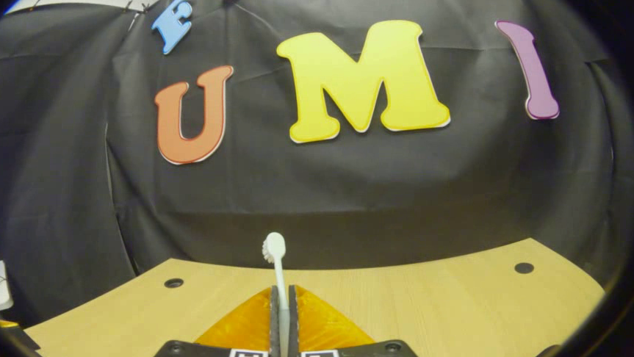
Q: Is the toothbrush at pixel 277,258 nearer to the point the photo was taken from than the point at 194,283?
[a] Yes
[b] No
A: a
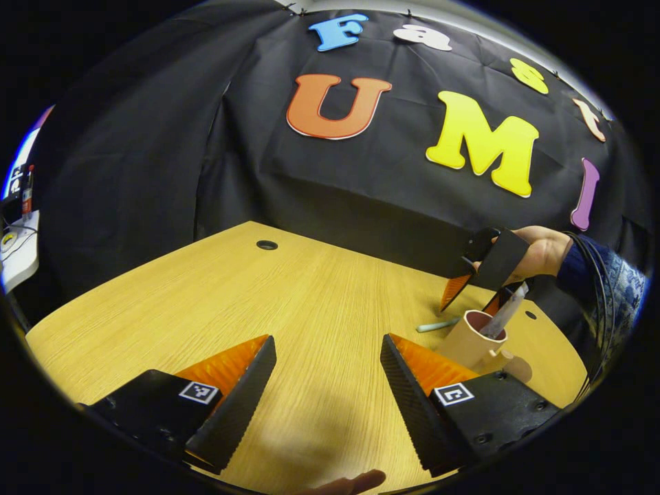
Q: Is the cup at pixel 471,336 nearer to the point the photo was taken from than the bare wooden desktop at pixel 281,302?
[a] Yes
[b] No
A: a
